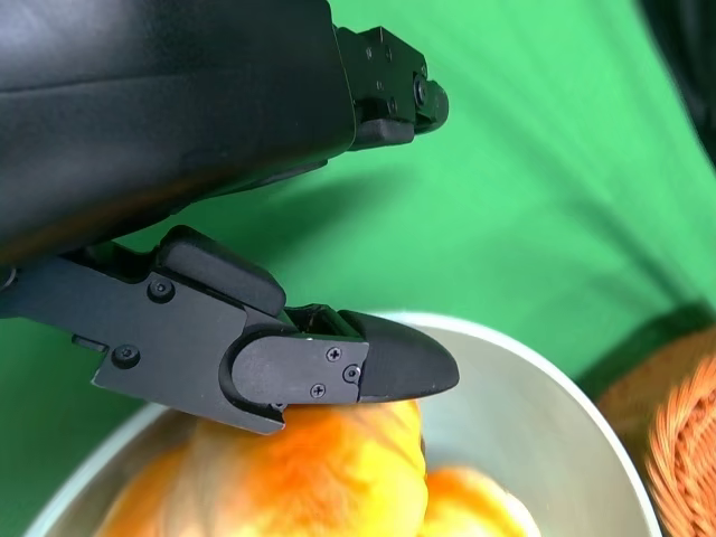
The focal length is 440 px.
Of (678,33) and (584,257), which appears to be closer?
(584,257)

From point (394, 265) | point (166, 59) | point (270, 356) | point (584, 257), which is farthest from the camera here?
point (584, 257)

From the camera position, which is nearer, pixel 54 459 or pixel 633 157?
pixel 54 459

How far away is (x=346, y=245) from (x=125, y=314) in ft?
0.488

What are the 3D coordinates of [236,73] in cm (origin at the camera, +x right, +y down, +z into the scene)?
(-2.2, -3.4, 7.6)

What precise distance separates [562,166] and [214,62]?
10.40 inches

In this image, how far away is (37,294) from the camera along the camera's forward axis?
0.261ft

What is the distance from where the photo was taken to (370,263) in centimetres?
23.2

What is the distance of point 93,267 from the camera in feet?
0.277

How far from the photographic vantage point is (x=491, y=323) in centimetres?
25.0

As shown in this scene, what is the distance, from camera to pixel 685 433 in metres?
0.179

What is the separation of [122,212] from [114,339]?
31 mm

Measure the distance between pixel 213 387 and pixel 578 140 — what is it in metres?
0.288

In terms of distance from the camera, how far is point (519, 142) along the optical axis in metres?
0.276

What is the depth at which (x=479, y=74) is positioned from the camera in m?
0.274

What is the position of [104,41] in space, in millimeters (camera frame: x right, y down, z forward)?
(-36, -31, 60)

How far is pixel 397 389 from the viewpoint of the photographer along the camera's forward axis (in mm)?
116

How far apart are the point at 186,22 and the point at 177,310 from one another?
54mm

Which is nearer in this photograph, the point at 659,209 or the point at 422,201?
the point at 422,201

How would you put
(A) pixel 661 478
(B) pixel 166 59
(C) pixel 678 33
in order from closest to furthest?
(B) pixel 166 59 < (A) pixel 661 478 < (C) pixel 678 33

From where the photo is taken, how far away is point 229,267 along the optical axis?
99 millimetres

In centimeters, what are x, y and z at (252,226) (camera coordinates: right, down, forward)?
(-5.5, -2.1, 21.5)
